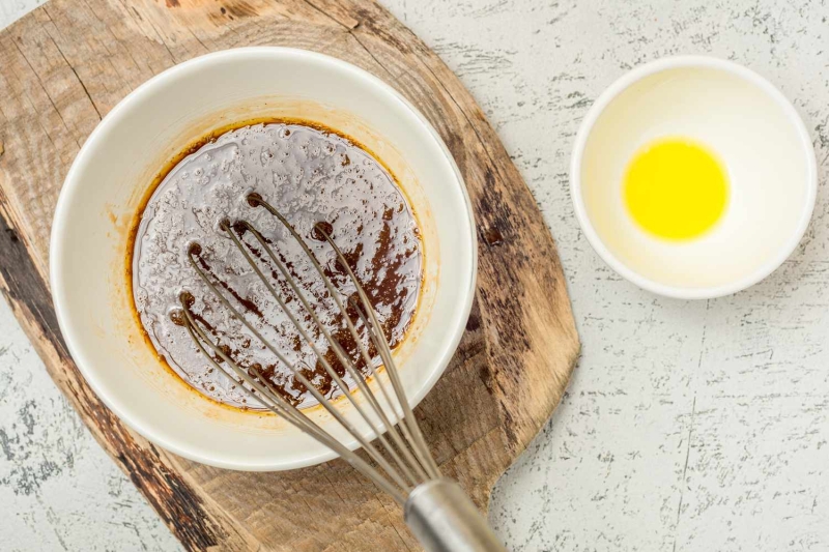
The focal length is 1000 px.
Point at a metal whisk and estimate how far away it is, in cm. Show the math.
Location: (379, 411)
Edges: (221, 225), (485, 551)
Size in the image = √((485 - 221)² + (551 - 225)²) = 419 px
Physical size ≈ 15.9 cm
Distance from the camera = focal length × physical size / size in the image = 1000 × 15.9 / 419 = 37.9 cm
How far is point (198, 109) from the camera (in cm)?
44.6
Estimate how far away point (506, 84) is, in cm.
54.2
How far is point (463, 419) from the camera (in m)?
0.485
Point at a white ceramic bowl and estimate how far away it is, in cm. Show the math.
Location: (131, 178)
Edges: (78, 365), (417, 113)
Size in the image = √((417 - 78)² + (365 - 113)²) = 422 px
Physical size ≈ 18.5 cm
Distance from the camera = focal length × physical size / size in the image = 1000 × 18.5 / 422 = 43.8 cm
